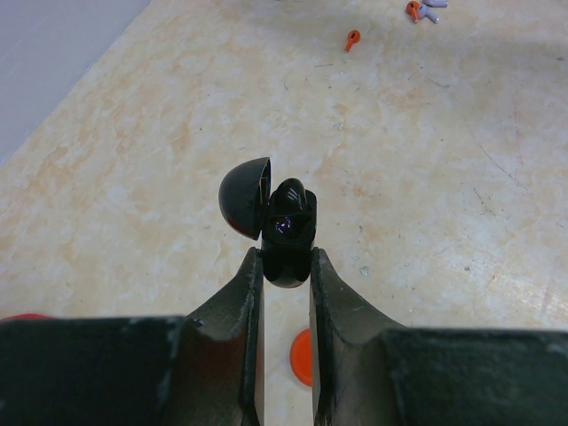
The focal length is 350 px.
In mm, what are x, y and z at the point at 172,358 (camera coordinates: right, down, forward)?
(-13, 16, 38)

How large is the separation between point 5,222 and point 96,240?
0.159 metres

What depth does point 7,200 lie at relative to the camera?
0.479 m

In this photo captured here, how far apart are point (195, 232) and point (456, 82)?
33.8 cm

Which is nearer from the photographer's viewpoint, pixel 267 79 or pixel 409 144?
pixel 409 144

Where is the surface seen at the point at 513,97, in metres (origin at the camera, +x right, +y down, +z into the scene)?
(0.239, -0.124, 0.364)

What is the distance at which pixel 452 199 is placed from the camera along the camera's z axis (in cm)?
33.5

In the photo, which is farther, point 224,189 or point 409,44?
point 409,44

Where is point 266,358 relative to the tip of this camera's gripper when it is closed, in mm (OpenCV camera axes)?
(-21, 113, 166)

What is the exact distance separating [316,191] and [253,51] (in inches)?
9.72

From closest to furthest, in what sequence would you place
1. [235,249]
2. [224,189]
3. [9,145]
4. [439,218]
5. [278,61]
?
[224,189] < [439,218] < [235,249] < [278,61] < [9,145]

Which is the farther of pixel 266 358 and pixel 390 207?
pixel 390 207

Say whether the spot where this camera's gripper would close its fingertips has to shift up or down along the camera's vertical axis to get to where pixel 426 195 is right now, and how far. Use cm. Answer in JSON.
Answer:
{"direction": "up", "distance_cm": 3.7}

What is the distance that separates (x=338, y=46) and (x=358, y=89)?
3.18 inches

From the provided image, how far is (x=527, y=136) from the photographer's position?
0.343 metres

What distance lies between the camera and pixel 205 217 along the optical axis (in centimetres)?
39.1

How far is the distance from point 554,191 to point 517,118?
86mm

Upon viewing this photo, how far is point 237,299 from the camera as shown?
91mm

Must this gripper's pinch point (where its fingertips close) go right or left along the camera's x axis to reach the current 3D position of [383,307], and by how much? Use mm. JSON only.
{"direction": "right", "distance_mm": 84}

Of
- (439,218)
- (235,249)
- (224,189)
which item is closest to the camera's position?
(224,189)

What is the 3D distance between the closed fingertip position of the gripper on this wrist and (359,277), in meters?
0.192

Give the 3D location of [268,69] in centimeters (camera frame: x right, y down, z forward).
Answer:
(-2.7, -19.3, 46.4)

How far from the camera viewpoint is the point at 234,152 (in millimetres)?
420

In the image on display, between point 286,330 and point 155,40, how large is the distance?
495mm

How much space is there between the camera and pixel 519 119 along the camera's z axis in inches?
13.88

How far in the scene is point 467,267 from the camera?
0.307 metres

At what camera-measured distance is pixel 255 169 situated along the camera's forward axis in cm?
13.6
